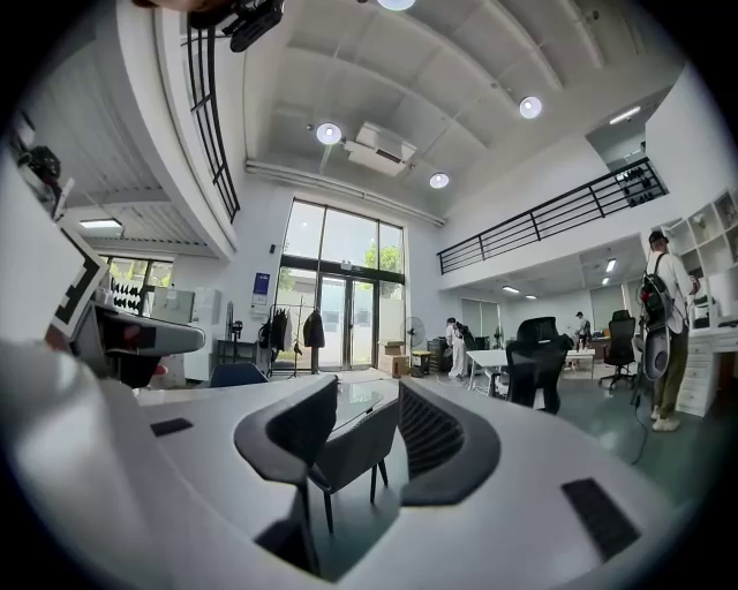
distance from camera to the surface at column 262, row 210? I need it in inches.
~147 in.
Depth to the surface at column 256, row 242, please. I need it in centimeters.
~358 cm.
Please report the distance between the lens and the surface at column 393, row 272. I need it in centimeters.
~534 cm.
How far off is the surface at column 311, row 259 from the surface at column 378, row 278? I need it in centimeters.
~195 cm.
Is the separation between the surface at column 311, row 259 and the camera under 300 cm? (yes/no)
No.
